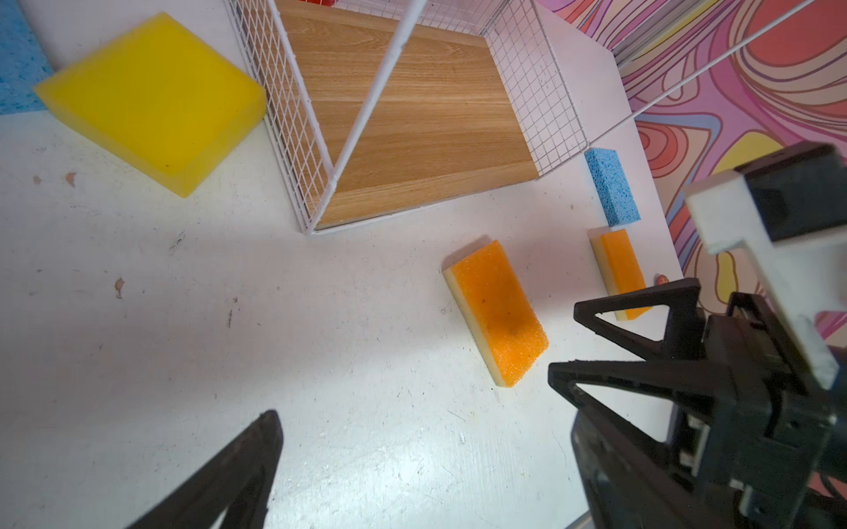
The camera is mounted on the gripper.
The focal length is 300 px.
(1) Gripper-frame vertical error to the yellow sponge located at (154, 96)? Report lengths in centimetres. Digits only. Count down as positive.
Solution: -9.0
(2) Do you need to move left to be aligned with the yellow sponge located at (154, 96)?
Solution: yes
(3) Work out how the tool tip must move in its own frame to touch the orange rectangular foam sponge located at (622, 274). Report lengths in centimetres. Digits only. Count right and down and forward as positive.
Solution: [27.8, 11.5, 29.6]
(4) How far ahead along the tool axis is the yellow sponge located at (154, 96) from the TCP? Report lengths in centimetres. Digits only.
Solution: 13.6
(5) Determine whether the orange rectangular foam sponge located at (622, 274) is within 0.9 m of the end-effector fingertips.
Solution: yes
